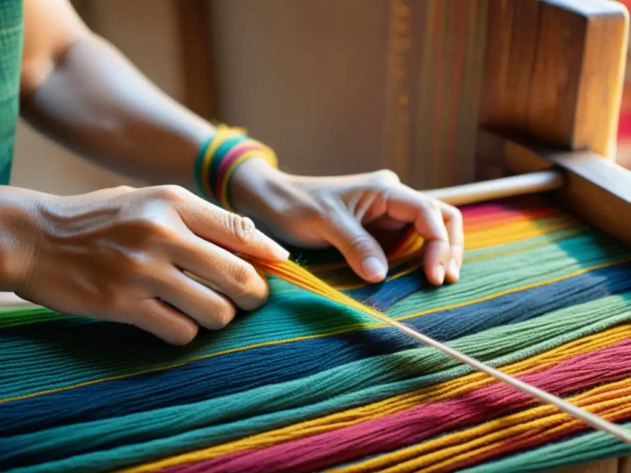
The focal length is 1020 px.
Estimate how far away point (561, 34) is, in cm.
80.4
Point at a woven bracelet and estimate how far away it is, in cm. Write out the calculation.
Pixel: (226, 161)
Opposite edges: (199, 192), (249, 137)
Size in pixels = sqrt((249 - 199)^2 + (192 - 137)^2) = 74 px
Physical size ≈ 5.9 cm
Distance from the camera = focal length * physical size / size in pixels = 1020 * 5.9 / 74 = 81.3 cm
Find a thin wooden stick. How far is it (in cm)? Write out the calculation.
Pixel: (498, 188)
Opposite edges: (421, 191), (562, 178)
Size in pixels = sqrt((562 - 421)^2 + (191 - 178)^2) = 142 px
Physical size ≈ 11.2 cm
Distance from the camera = focal length * physical size / size in pixels = 1020 * 11.2 / 142 = 80.5 cm
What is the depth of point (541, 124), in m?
0.849
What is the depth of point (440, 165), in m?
0.994
